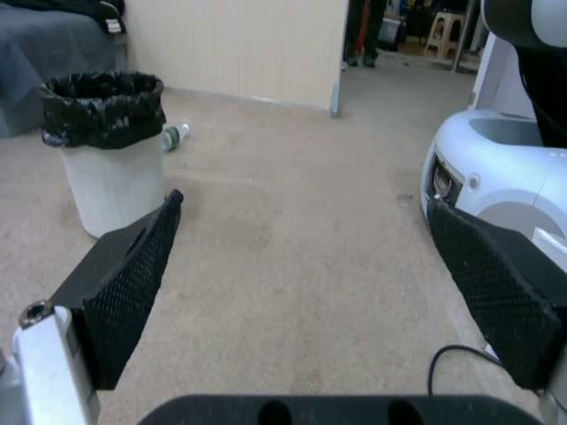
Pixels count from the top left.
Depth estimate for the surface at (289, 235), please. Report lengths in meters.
0.737 m.
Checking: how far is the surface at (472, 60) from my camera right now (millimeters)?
3684 mm.
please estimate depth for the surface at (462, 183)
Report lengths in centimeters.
64.2 cm.
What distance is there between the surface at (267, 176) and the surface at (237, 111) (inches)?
23.0 in.
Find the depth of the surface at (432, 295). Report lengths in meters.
0.624 m.
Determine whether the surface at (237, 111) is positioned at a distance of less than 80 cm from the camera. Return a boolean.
False
